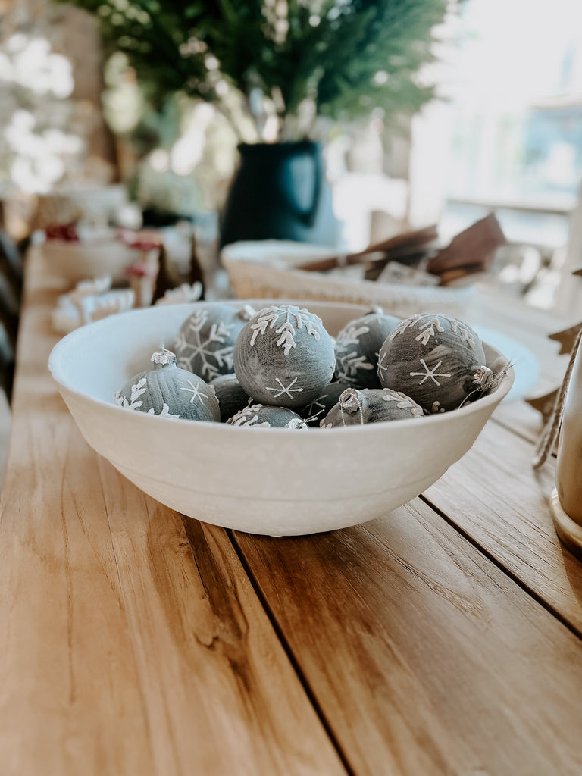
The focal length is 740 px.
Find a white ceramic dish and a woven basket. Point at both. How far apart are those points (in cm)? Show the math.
White ceramic dish: pixel (254, 455), depth ≈ 45.1 cm
Woven basket: pixel (327, 287), depth ≈ 92.2 cm
Gap across the image ≈ 18.0 cm
Depth gap = 92.2 - 45.1 = 47.1 cm
Straight-line distance = sqrt(gap across the image^2 + depth gap^2) = sqrt(18.0^2 + 47.1^2) = 50.4 cm
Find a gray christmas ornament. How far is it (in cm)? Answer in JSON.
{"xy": [434, 361], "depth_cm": 54.2}
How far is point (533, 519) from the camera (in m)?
0.612
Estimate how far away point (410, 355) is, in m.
0.547
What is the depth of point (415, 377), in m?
0.544
